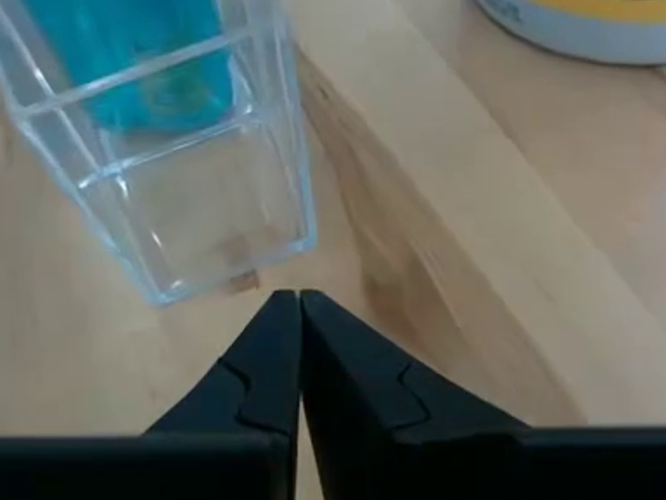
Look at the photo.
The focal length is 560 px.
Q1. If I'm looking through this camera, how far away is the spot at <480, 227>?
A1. 6.6 inches from the camera.

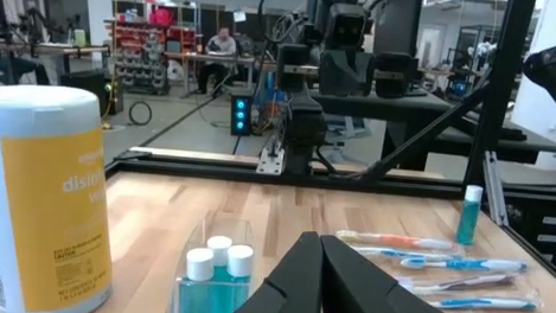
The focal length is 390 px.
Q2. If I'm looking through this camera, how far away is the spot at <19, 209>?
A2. 12.0 inches from the camera.

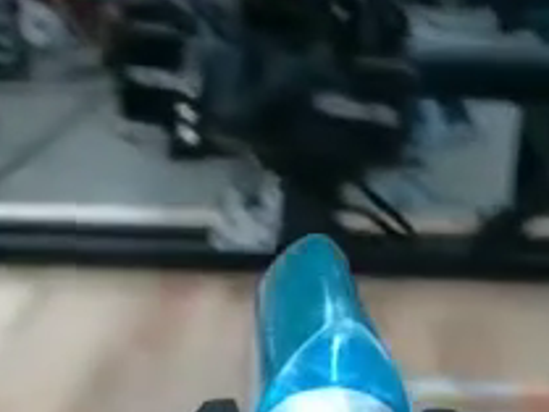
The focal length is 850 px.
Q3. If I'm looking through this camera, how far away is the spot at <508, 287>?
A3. 28.8 inches from the camera.

